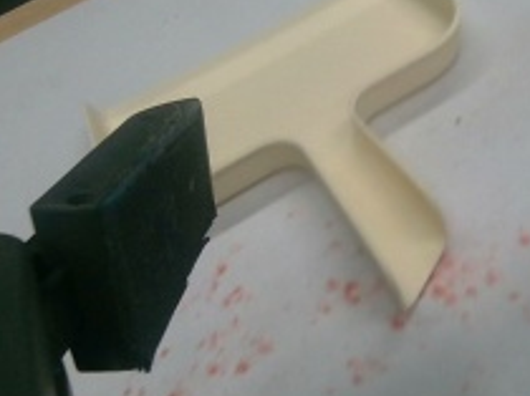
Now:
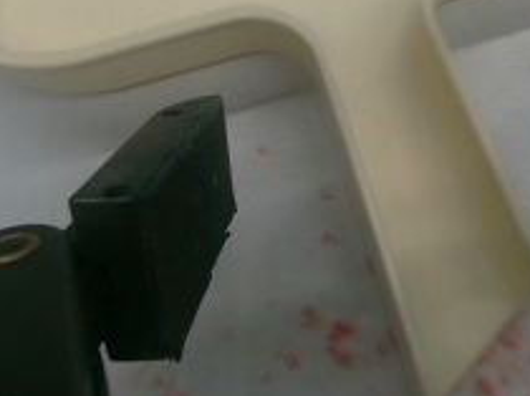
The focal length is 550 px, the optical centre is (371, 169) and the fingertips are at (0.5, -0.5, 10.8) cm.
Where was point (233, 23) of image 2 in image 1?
[263, 149]
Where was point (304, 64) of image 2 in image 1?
[302, 164]
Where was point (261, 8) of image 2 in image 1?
[275, 138]
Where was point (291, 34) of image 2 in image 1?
[292, 147]
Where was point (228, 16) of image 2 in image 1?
[260, 145]
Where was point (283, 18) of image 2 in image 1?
[287, 140]
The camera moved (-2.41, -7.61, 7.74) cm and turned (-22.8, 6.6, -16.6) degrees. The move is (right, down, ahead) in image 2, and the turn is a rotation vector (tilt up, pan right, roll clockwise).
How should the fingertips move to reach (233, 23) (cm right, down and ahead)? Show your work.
Same point in image 1: (263, 149)
Lens distortion: small
Corrected for the turn = (263, 149) rotated by (22.8, -6.6, 16.6) degrees = (226, -134)
Shift in y = -134 − 23 = -157 px
Pixels from centre = -134 − 169 = -303 px
Depth = (focal length × move down − pixels from centre × move ahead) / shift = (550 × (-7.61) − (-303) × 7.74) / (-157) = (-4185.5 − (-2345.22)) / (-157) = -1840.28 / (-157) = 11.7 cm
Right of the camera = (x − centre x) × depth / focal length = (233 − 371) × 11.7 / 550 = -2.9 cm
Down from the camera = (y − centre y) × depth / focal length = (23 − 169) × 11.7 / 550 = -3.1 cm
From the fingertips = (right, down, depth) − fingertips = (-2.9, -3.1, 11.7) − (0.5, -0.5, 10.8) = (-3.4, -2.6, 0.9) cm
If I closed now, would that point be between the fingertips? no
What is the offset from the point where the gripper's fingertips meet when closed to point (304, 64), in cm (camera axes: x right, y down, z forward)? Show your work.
Same point in image 1: (302, 164)
Lens distortion: small
Corrected for the turn = (302, 164) rotated by (22.8, -6.6, 16.6) degrees = (266, -101)
Shift in y = -101 − 64 = -165 px
Pixels from centre = -101 − 169 = -270 px
Depth = (focal length × move down − pixels from centre × move ahead) / shift = (550 × (-7.61) − (-270) × 7.74) / (-165) = (-4185.5 − (-2089.8)) / (-165) = -2095.7 / (-165) = 12.7 cm
Right of the camera = (x − centre x) × depth / focal length = (304 − 371) × 12.7 / 550 = -1.5 cm
Down from the camera = (y − centre y) × depth / focal length = (64 − 169) × 12.7 / 550 = -2.4 cm
From the fingertips = (right, down, depth) − fingertips = (-1.5, -2.4, 12.7) − (0.5, -0.5, 10.8) = (-2.0, -1.9, 1.9) cm
If I closed now, would that point be between the fingertips? no
